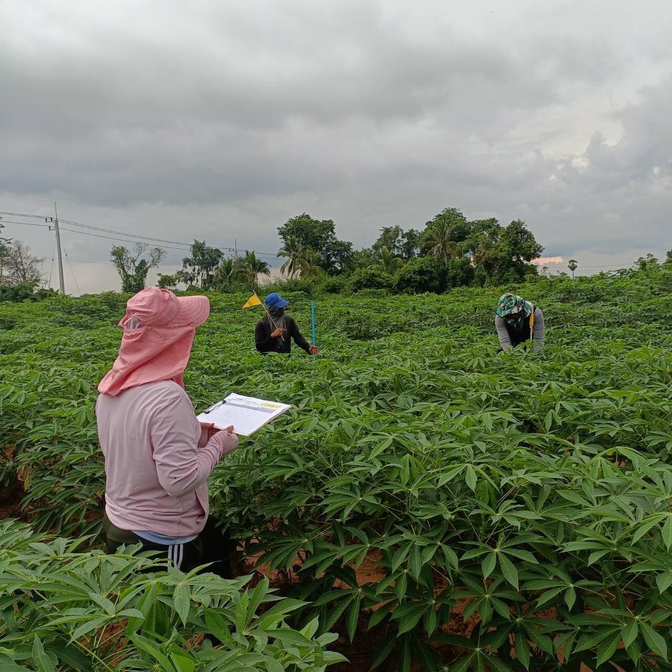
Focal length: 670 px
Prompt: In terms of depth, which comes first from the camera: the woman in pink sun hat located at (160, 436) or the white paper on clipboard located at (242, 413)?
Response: woman in pink sun hat

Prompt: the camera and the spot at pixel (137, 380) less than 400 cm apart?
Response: Yes.

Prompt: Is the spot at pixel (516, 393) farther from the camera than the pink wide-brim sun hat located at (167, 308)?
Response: Yes.

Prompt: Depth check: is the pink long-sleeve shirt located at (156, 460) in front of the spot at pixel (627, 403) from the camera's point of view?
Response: Yes.

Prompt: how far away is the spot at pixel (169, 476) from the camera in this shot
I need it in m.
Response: 1.933

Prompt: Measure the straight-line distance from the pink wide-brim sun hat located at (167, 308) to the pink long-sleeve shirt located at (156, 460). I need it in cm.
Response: 44.7

